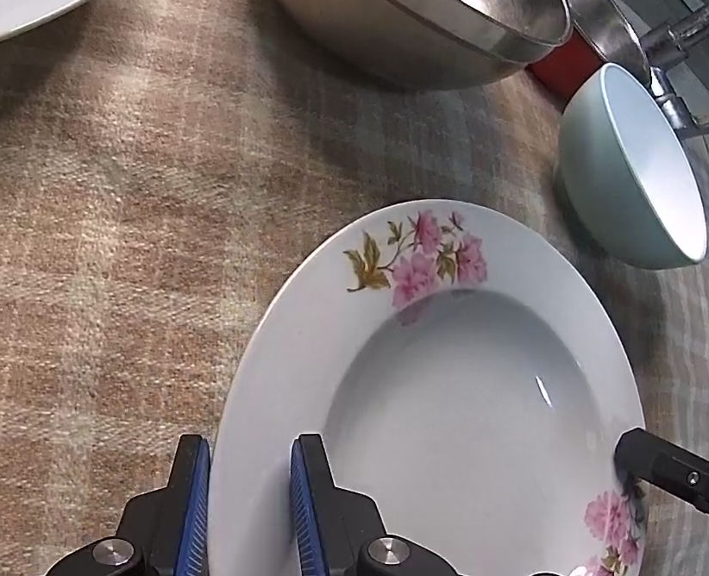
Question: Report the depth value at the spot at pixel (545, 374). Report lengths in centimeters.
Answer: 20.1 cm.

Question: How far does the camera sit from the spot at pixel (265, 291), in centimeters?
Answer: It's about 16.7 cm away.

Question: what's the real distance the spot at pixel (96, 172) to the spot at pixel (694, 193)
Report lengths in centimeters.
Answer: I get 30.9 cm.

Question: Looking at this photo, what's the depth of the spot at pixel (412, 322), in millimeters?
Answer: 167 mm from the camera.

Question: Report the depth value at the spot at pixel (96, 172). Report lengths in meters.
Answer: The depth is 0.147 m.

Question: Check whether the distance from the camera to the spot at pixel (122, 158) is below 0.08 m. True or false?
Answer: False

